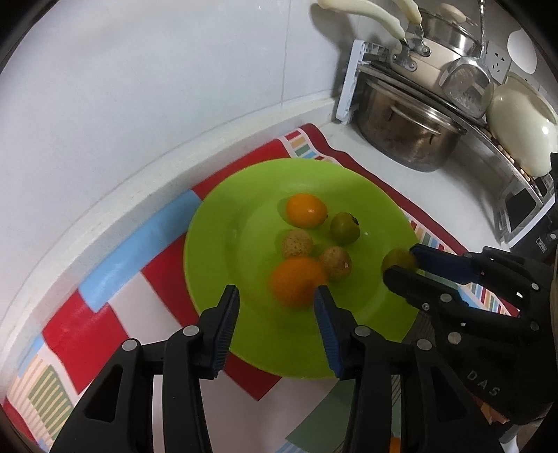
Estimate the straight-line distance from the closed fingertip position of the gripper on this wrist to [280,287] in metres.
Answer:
0.016

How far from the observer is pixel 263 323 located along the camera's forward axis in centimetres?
14.8

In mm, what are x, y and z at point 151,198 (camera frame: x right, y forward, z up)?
(-115, 170, 35)

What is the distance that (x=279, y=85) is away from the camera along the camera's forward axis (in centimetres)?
21.9

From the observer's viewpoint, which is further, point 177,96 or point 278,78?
point 278,78

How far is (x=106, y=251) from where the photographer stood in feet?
0.501

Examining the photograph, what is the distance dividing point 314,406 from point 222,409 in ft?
0.227

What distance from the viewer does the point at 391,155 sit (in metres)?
0.292

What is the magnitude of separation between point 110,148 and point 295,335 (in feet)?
0.674

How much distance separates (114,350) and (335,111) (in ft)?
1.495

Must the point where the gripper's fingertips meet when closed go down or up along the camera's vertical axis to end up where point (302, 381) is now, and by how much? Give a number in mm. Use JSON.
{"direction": "down", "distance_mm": 74}

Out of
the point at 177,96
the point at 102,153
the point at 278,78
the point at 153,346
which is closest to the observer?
the point at 153,346

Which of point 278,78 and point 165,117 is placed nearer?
point 165,117

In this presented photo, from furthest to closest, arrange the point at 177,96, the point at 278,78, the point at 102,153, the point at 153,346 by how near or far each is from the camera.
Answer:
the point at 278,78, the point at 177,96, the point at 102,153, the point at 153,346

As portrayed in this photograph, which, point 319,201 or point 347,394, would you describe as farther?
point 319,201

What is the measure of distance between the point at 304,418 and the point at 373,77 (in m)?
0.406

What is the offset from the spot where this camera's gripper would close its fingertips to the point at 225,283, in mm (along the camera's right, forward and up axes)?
(-40, 29, -1)

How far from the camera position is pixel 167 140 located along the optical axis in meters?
0.163

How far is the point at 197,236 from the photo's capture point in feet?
0.570

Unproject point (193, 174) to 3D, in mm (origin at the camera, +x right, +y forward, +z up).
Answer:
(-82, 195, 62)

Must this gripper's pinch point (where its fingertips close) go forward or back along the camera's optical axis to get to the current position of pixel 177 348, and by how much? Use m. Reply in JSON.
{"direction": "back", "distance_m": 0.068}

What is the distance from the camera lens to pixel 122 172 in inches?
5.69

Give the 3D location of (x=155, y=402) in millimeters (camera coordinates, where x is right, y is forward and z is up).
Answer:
(-97, 111, -132)

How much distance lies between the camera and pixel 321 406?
123 millimetres

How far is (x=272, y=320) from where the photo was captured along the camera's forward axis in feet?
0.495

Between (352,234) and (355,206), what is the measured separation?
5.1 cm

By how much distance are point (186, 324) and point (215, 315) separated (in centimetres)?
8.7
